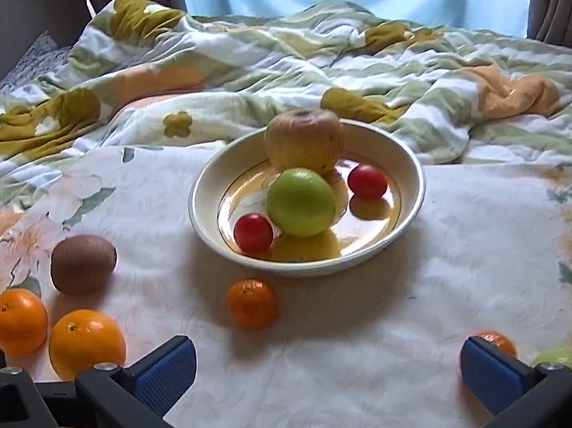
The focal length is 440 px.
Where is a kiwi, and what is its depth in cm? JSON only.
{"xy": [82, 263], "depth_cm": 31.6}
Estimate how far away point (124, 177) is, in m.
0.452
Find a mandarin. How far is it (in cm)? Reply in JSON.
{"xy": [253, 303], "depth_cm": 28.6}
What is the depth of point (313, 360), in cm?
27.9
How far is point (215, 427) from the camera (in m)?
0.248
